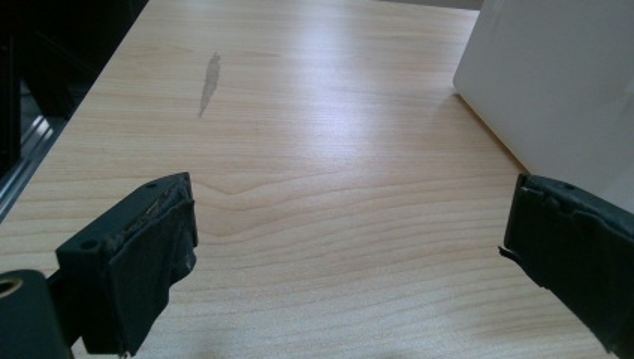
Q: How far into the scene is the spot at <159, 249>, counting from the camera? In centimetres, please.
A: 7.1
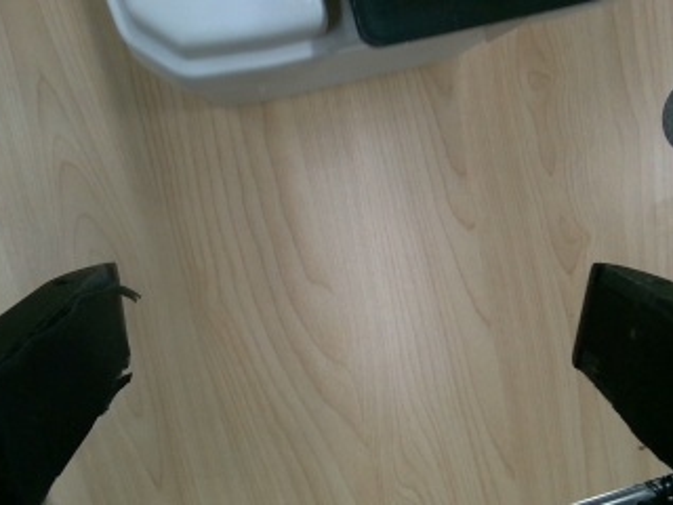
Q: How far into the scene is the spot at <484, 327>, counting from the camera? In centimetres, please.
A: 30.2
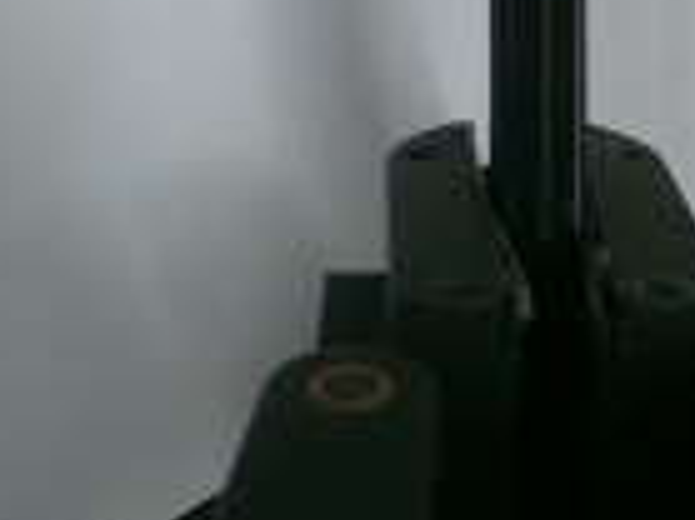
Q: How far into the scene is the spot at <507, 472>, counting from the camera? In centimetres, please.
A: 8.1
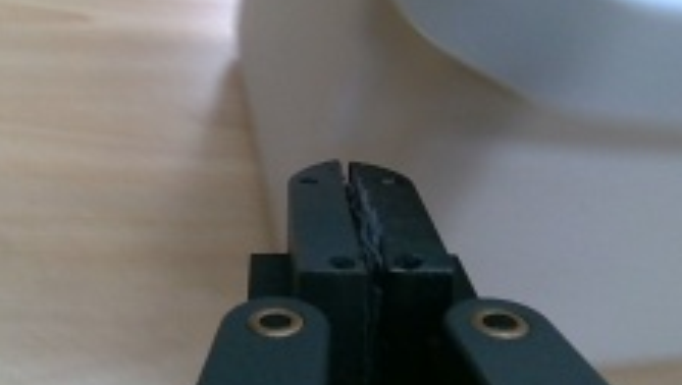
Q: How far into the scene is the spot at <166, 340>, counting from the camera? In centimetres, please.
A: 18.0
